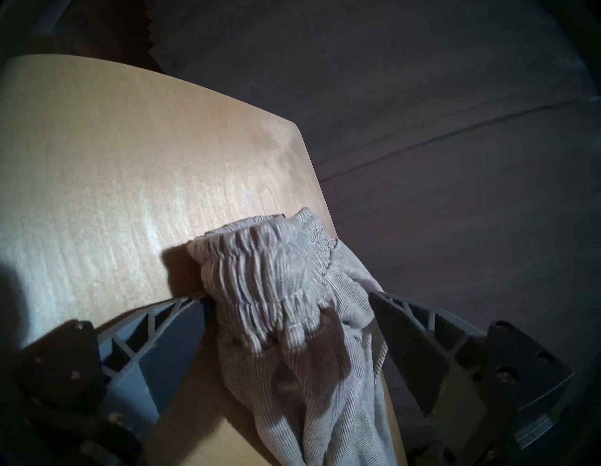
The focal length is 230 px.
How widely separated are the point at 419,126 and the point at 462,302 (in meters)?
0.68

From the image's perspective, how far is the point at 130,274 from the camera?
0.293ft

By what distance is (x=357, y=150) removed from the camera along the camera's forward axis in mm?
810

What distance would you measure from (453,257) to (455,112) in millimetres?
505

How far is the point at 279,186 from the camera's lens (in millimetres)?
237

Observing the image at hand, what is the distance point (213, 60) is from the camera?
0.89m

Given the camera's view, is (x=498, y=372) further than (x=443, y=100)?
No

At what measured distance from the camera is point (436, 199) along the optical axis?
0.76 metres

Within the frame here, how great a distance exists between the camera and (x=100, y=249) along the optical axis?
0.265 ft

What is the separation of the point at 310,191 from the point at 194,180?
212 millimetres

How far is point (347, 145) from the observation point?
2.675 feet

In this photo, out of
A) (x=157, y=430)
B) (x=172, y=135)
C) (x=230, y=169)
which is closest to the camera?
(x=157, y=430)

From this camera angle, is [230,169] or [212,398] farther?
[230,169]

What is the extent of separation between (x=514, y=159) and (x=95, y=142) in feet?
3.30

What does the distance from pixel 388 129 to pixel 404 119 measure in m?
0.06

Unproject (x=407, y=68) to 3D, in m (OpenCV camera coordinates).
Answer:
(0.367, -0.545, 0.676)

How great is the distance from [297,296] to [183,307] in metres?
0.05

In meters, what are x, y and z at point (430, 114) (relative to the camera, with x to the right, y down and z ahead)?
(0.444, -0.389, 0.695)

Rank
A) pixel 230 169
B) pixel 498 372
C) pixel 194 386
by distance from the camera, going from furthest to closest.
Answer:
pixel 230 169
pixel 194 386
pixel 498 372

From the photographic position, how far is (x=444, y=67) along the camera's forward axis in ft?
2.08

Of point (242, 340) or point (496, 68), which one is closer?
point (242, 340)

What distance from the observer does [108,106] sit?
0.308 feet

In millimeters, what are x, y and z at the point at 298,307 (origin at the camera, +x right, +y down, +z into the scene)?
(0, 32, 96)
